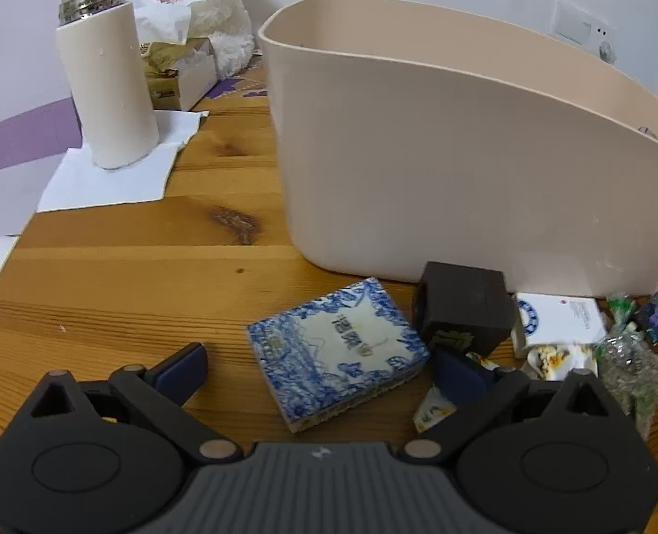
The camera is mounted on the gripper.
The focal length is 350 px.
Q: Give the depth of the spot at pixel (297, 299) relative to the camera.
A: 180 mm
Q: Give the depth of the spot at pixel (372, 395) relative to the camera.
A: 143 mm
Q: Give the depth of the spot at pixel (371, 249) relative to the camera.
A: 165 mm
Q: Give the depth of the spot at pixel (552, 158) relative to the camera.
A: 106 mm
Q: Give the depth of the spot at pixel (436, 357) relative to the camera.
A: 136 mm
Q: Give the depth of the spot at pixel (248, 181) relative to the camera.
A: 243 mm
